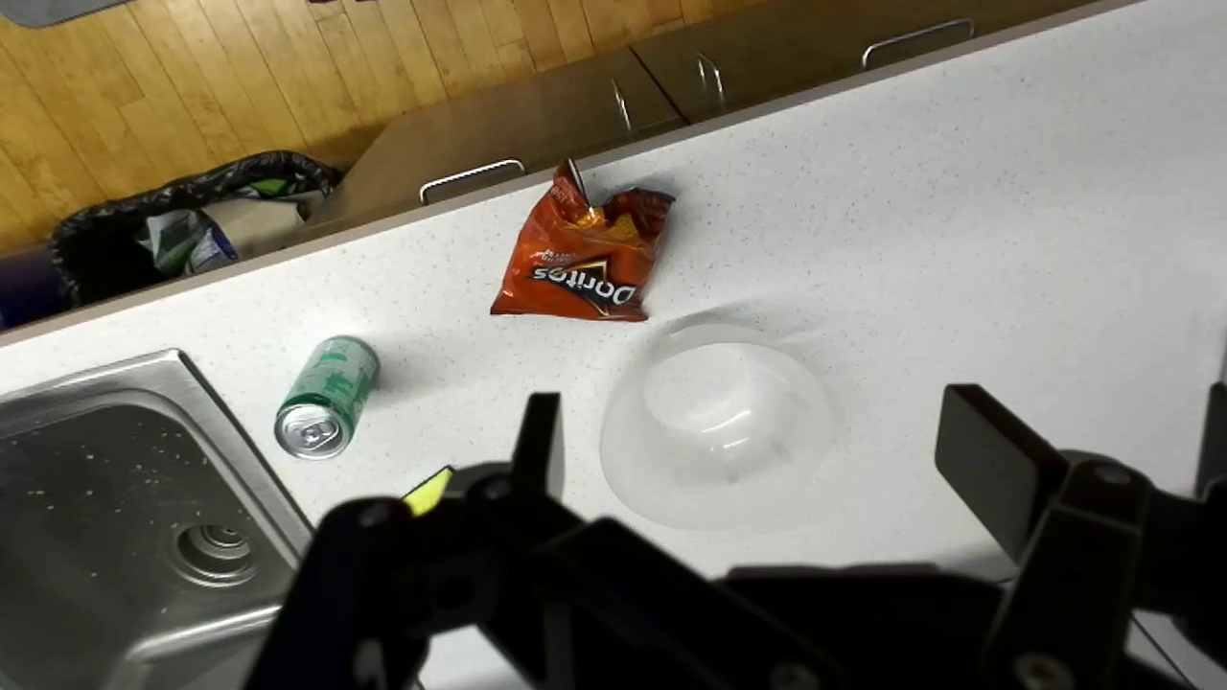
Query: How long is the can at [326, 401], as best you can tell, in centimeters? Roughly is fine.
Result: 11
